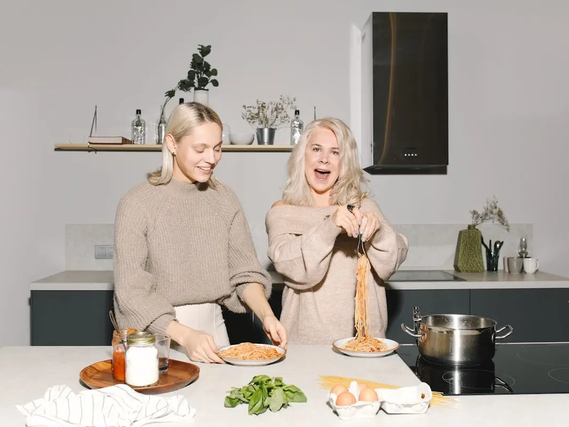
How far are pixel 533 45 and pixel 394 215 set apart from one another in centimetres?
144

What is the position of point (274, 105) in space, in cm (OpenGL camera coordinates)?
(-6, 70, -396)

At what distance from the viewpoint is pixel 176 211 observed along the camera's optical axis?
211 centimetres

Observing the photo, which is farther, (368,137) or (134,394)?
(368,137)

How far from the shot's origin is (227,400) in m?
1.39

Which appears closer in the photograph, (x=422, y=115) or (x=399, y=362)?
(x=399, y=362)

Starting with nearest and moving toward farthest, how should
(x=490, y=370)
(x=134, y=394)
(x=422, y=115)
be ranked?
(x=134, y=394), (x=490, y=370), (x=422, y=115)

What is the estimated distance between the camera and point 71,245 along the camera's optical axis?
393 centimetres

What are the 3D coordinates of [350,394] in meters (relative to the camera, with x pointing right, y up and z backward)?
(0.14, -0.39, -1.33)

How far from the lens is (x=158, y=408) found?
1.32m

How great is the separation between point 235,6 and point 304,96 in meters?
0.72

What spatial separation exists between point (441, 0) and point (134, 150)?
7.24 feet

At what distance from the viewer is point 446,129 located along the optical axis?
3.59m

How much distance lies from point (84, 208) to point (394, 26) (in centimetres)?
222

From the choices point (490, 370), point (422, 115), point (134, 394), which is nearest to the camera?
point (134, 394)

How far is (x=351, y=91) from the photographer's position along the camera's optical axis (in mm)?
3971

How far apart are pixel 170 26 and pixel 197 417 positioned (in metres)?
3.11

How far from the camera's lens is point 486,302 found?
3.45m

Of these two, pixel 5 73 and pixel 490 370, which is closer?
pixel 490 370

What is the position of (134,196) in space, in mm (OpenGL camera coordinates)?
(-492, 55, -2016)

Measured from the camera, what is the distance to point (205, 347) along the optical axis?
5.68 ft

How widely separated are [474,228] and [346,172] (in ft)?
5.88

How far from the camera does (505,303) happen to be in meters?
3.45
